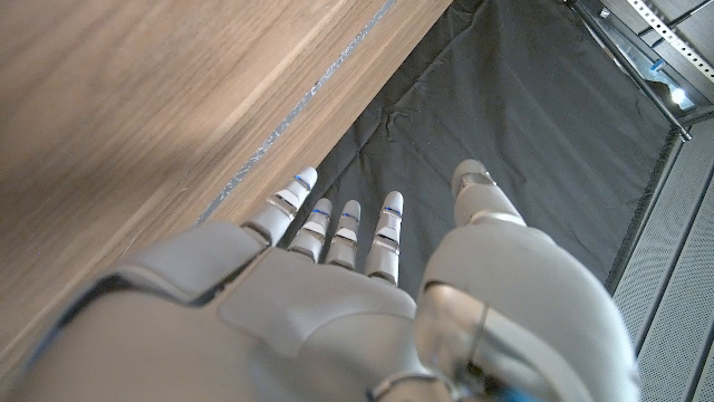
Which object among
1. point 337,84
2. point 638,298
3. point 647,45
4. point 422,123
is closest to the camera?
point 337,84

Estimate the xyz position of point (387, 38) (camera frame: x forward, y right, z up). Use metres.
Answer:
(0.411, 0.044, 0.262)

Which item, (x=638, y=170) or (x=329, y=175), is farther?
(x=638, y=170)

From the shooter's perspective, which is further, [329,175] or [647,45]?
[647,45]

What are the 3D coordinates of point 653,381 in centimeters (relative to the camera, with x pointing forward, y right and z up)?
(110.3, 129.6, -70.3)

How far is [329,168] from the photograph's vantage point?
0.564 metres

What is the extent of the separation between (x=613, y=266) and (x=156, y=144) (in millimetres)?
1027

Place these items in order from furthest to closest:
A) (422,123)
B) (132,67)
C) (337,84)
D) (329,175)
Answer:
(422,123)
(329,175)
(337,84)
(132,67)

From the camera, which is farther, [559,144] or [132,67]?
[559,144]

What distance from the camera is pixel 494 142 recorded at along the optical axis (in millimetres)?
670

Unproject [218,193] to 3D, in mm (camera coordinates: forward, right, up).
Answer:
(264, -153, 16)

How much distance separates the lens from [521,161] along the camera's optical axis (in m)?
0.682

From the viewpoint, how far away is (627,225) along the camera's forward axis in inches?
28.94

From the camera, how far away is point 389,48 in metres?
0.457

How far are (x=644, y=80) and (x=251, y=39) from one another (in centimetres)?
121.4

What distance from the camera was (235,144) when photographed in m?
0.236

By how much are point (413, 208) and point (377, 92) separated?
26.8 centimetres

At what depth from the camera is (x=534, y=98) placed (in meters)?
0.719

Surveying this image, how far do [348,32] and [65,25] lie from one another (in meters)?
0.249

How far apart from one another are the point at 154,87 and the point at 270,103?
0.112 meters

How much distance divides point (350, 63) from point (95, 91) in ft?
0.956

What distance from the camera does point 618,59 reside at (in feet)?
2.657

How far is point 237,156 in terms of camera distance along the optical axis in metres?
0.251
